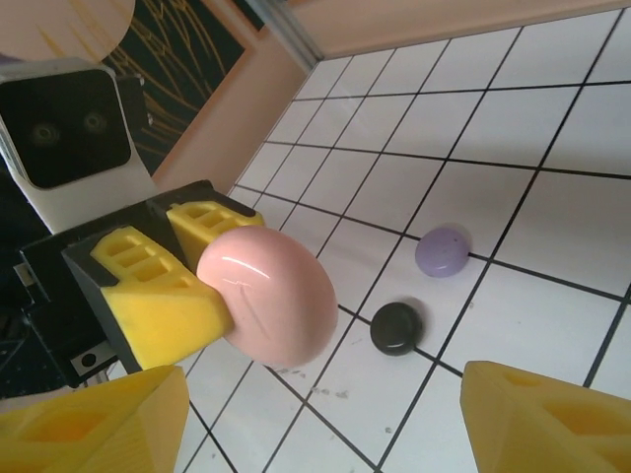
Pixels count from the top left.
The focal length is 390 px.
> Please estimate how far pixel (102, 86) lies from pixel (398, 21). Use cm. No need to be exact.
It comes to 59cm.
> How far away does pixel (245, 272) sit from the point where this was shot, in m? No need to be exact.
Roughly 0.11m.
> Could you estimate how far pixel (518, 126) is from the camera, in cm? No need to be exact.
Depth: 40cm.
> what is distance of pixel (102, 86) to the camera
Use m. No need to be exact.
Looks like 0.15m.
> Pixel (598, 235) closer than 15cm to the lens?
no
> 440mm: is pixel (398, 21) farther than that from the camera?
yes
